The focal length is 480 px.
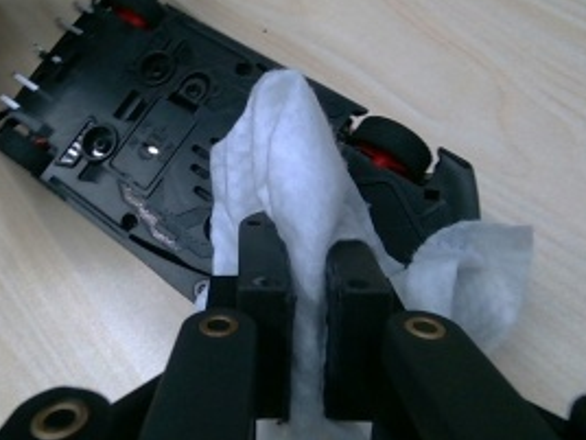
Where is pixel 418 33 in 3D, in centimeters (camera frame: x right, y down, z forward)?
(4.5, -6.8, 17.7)

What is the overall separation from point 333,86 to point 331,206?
97 mm

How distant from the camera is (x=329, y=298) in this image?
0.081 m

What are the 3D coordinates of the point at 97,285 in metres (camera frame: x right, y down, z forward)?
(-0.064, 0.021, 0.150)

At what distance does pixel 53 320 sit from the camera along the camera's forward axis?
14.6 cm

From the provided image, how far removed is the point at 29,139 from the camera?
13.2 centimetres

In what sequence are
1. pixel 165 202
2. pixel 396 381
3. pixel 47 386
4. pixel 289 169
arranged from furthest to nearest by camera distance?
pixel 47 386 → pixel 165 202 → pixel 289 169 → pixel 396 381

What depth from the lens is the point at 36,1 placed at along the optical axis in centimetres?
21.7

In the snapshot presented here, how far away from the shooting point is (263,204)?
0.307 feet

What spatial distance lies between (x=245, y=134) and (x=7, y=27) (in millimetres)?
188

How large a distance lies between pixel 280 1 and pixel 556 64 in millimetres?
104

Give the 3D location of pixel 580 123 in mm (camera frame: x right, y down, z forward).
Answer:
(87, -30, 154)

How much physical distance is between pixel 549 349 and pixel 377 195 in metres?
0.067

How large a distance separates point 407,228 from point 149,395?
0.196ft

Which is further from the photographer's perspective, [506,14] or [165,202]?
[506,14]

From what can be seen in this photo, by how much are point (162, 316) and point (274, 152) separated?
0.260 feet

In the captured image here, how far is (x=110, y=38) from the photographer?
14.0 cm

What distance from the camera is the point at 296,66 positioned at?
178mm

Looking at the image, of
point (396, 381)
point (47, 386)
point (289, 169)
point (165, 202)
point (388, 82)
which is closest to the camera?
point (396, 381)

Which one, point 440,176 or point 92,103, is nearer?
point 440,176

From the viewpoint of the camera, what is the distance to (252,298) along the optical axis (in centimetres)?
7.3

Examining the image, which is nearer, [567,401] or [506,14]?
[567,401]

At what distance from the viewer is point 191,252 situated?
10.2cm
